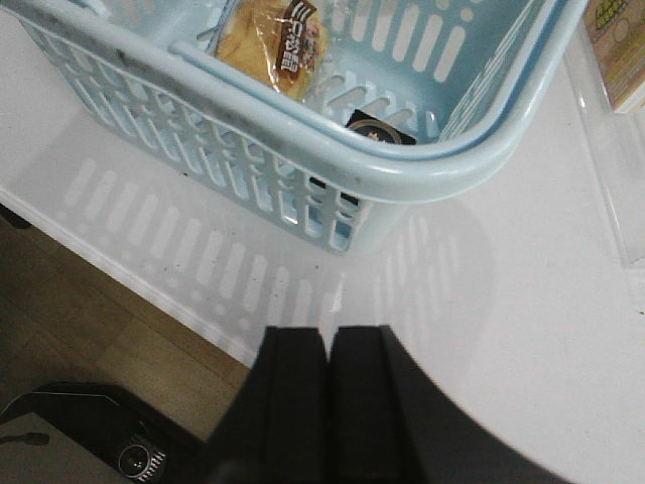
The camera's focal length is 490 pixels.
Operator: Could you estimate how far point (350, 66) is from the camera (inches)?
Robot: 16.9 inches.
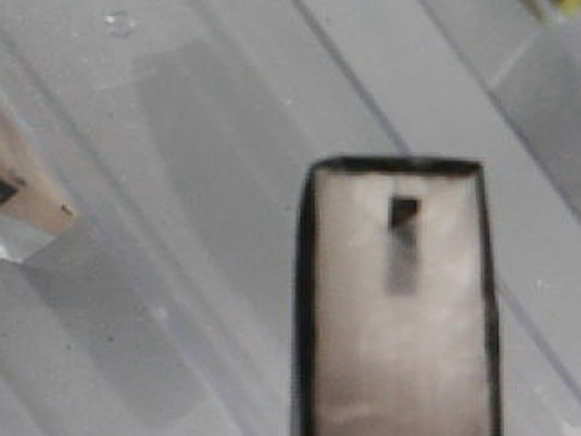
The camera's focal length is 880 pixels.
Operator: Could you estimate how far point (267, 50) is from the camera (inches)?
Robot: 10.3 inches.
